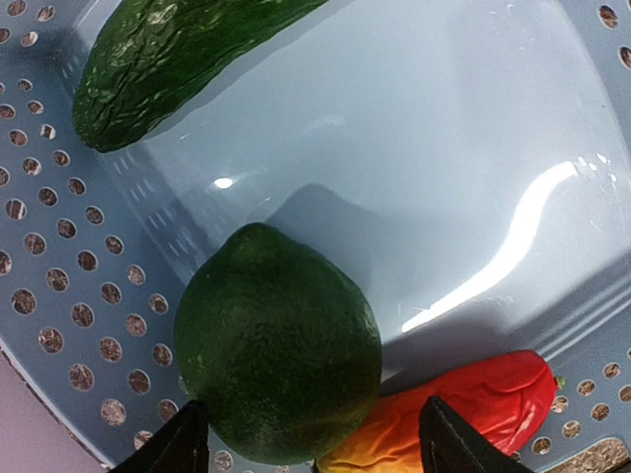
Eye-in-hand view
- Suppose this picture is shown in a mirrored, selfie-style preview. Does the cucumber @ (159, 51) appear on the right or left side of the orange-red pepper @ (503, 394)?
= right
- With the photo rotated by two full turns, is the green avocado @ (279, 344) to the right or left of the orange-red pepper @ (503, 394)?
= left
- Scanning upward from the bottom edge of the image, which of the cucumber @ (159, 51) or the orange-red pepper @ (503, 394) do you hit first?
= the orange-red pepper
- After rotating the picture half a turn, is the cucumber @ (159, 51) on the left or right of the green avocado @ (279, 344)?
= right
